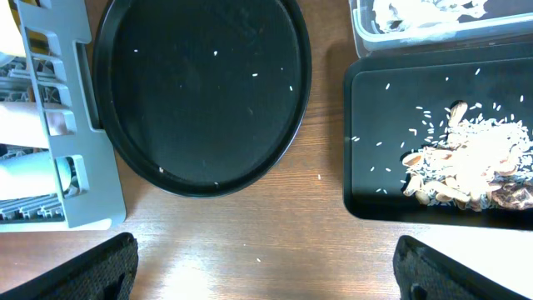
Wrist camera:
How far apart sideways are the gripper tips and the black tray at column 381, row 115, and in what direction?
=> Right by 14.6 cm.
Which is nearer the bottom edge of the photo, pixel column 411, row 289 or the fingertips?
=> Pixel column 411, row 289.
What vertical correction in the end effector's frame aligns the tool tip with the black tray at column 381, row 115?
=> Down by 3.1 cm.
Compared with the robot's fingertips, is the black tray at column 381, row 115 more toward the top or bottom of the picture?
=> Top.
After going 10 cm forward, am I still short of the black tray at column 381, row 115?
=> Yes.
